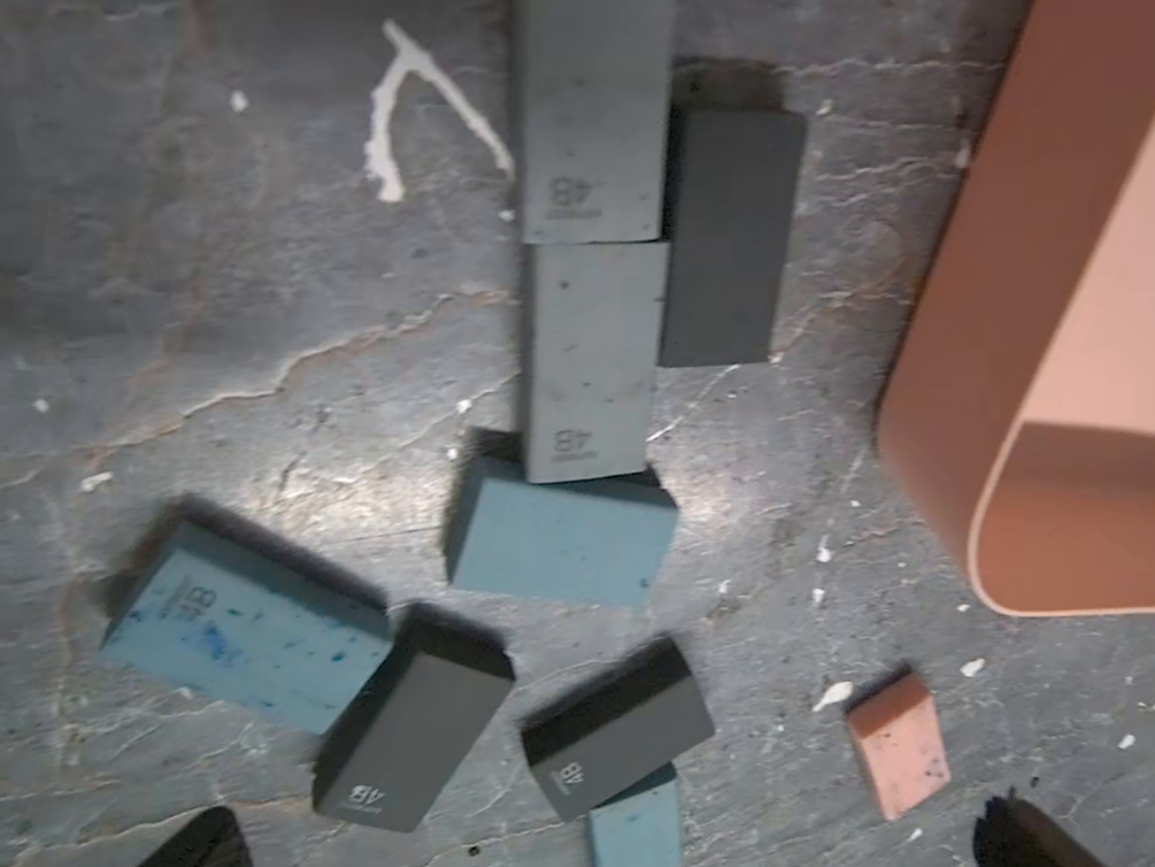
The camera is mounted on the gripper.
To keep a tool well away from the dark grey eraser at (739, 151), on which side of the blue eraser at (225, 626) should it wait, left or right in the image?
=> Left.
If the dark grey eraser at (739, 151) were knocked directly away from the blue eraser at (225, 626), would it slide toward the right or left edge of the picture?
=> Right.
